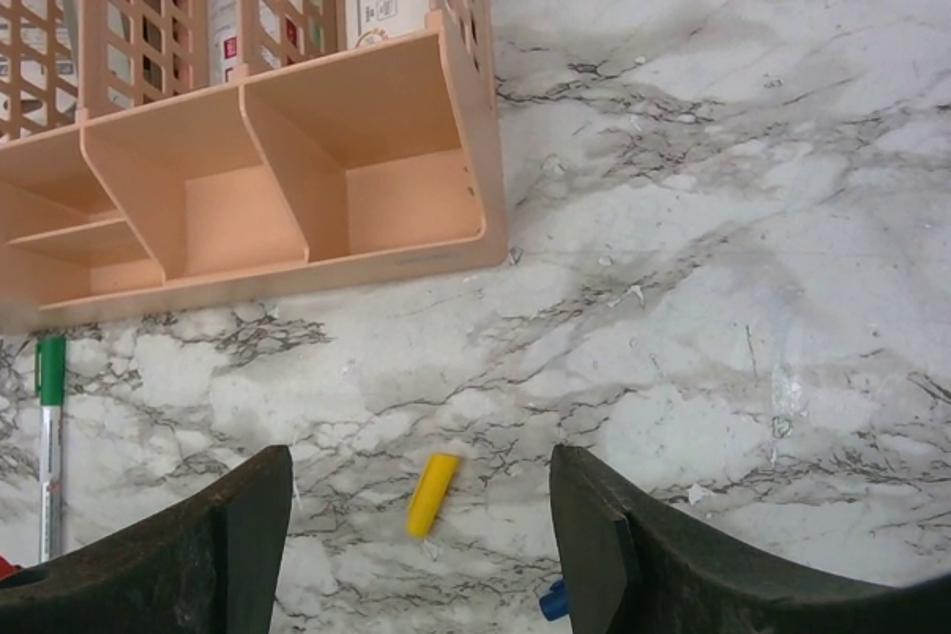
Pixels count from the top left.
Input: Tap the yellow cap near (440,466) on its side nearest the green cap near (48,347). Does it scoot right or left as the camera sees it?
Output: Right.
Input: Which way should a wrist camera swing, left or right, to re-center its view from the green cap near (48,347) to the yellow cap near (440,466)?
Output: Right.
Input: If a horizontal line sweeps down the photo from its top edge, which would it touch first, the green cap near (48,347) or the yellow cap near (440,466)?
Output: The green cap.
